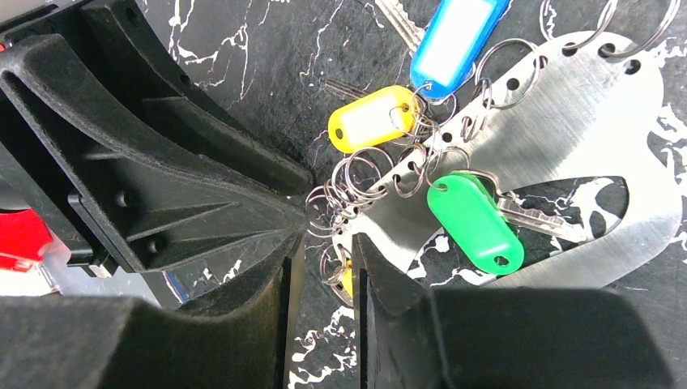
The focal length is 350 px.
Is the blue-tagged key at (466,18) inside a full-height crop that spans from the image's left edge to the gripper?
no
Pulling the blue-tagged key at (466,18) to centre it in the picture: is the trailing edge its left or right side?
right
